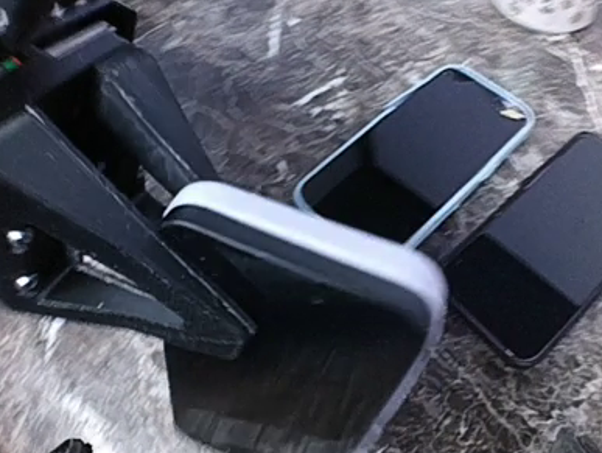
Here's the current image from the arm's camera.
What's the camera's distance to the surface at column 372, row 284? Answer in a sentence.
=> The camera is separated from the surface at column 372, row 284 by 4.7 inches.
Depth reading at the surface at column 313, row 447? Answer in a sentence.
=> The camera is separated from the surface at column 313, row 447 by 6.1 inches.
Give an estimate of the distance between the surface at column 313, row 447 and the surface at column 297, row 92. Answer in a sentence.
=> The surface at column 313, row 447 and the surface at column 297, row 92 are 10.3 inches apart.
